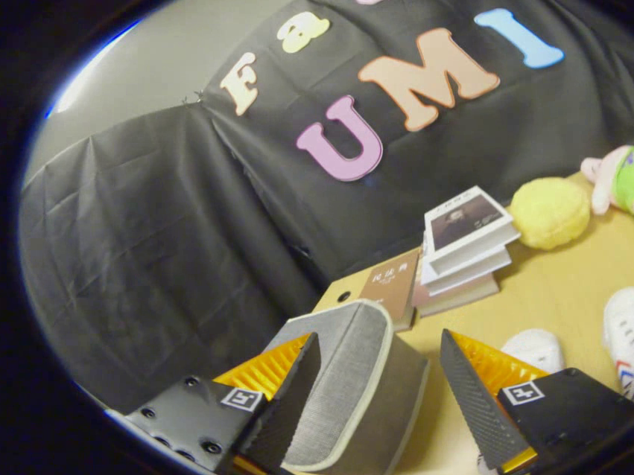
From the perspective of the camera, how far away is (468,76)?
18.22 inches

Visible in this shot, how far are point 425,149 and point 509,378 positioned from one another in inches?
31.12

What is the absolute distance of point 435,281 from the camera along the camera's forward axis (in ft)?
1.287

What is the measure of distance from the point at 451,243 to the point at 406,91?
0.591m

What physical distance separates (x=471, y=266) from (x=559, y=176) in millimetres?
554

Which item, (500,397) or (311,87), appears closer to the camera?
(500,397)

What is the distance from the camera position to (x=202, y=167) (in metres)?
1.001

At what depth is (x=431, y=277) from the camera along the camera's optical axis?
0.397 meters

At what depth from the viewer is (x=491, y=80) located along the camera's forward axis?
1.409 ft

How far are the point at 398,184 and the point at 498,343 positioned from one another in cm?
69.4

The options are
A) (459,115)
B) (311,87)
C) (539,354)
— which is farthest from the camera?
(311,87)

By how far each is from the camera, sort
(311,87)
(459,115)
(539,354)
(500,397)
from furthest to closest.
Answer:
(311,87) → (459,115) → (539,354) → (500,397)

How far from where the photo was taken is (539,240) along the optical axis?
290mm

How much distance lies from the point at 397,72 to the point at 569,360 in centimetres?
90.3

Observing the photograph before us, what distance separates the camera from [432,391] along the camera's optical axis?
0.829 feet

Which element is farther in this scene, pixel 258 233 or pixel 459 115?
pixel 258 233

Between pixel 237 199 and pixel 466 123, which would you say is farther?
pixel 237 199

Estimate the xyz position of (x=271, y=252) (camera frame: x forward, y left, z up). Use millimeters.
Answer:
(1016, 193, -71)

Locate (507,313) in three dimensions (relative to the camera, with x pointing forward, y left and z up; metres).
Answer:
(0.274, -0.285, -0.139)

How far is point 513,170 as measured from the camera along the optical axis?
549mm

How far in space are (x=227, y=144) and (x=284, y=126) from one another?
0.350 metres

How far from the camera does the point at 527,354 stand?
0.168 metres

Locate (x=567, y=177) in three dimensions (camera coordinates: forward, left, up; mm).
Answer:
(429, -743, 231)
